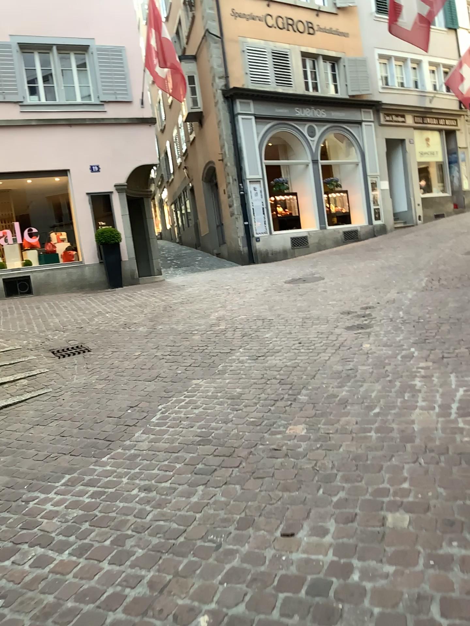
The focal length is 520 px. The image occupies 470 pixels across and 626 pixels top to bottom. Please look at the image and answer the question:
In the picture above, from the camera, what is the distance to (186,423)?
3.49 metres

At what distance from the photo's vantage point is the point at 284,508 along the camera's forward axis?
2.27 meters

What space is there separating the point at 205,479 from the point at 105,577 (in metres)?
0.76

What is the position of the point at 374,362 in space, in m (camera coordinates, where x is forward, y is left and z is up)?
(4.20, -1.13, -0.45)

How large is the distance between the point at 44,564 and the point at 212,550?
71 centimetres

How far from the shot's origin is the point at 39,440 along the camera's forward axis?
138 inches

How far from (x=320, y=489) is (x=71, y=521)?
1.18 metres

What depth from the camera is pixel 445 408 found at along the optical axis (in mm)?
3031

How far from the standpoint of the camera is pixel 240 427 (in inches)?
129

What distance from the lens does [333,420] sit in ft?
10.3

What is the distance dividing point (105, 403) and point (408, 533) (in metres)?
2.73

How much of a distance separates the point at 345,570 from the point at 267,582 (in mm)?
277

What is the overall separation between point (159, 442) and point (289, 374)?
1390mm

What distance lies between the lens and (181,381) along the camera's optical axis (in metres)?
4.46

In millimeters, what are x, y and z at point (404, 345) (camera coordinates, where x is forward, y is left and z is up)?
(4566, -1489, -339)

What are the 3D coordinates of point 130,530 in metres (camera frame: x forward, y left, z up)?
(2.31, 0.46, -1.00)

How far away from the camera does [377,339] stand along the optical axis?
16.0 ft

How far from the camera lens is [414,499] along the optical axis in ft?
7.12
